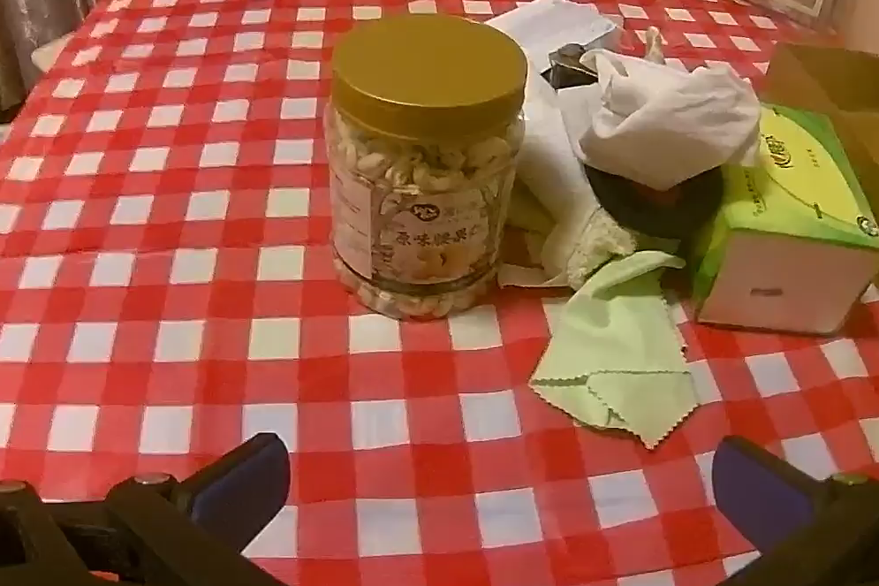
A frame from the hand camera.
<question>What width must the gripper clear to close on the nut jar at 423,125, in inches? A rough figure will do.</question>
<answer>About 4in</answer>
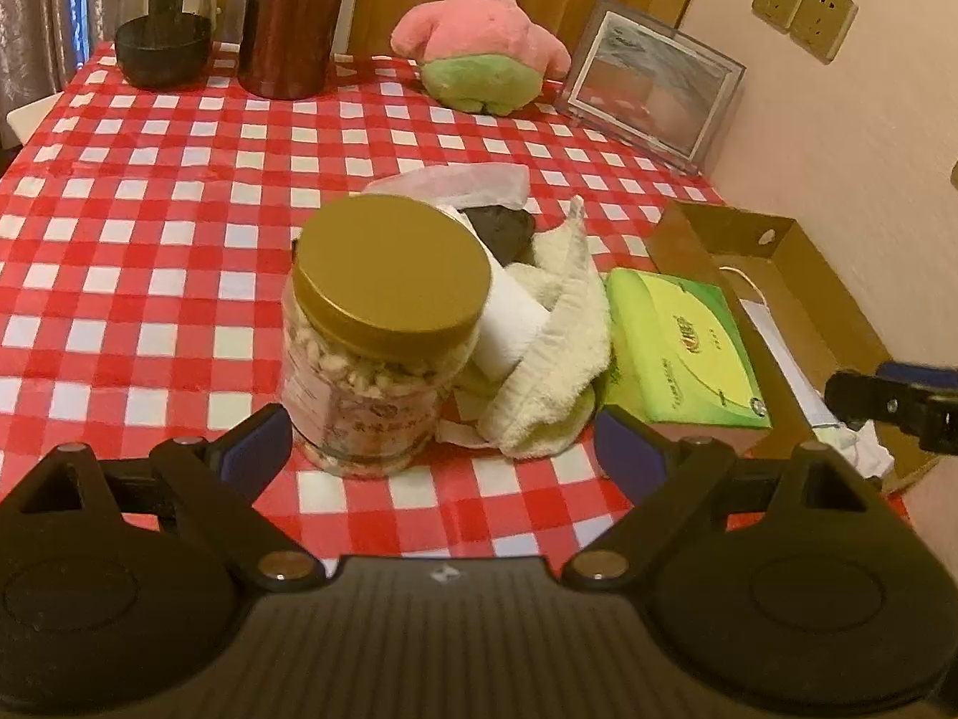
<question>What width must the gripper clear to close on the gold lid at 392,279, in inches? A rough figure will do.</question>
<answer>About 3in</answer>
